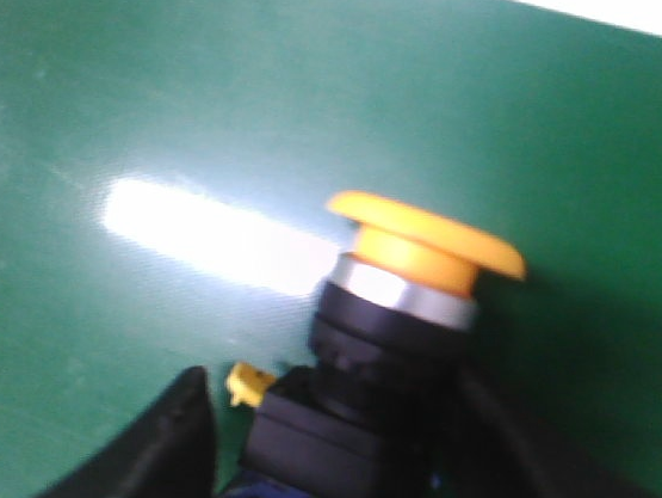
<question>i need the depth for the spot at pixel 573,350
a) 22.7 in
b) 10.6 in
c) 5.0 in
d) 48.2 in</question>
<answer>c) 5.0 in</answer>
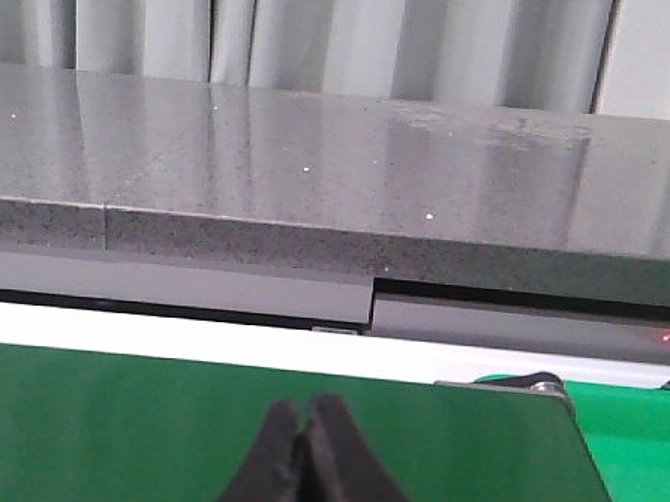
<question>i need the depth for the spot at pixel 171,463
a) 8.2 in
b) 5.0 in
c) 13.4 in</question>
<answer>c) 13.4 in</answer>
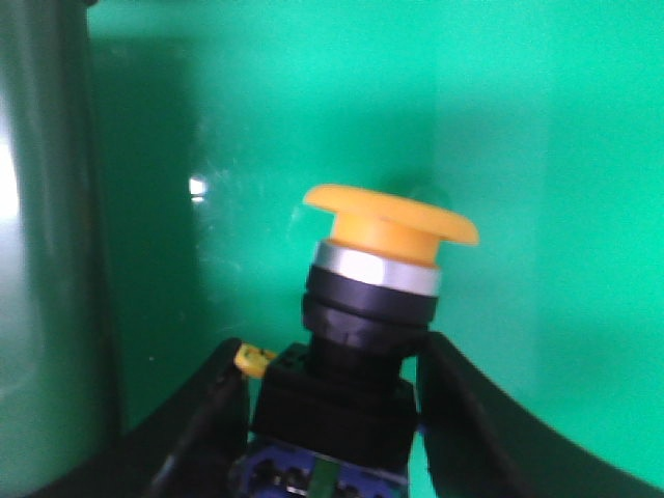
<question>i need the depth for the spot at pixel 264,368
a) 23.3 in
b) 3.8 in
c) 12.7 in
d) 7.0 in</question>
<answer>b) 3.8 in</answer>
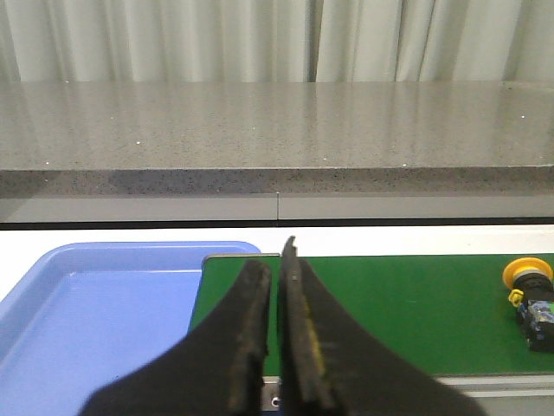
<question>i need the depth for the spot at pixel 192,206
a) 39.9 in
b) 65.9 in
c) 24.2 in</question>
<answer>c) 24.2 in</answer>
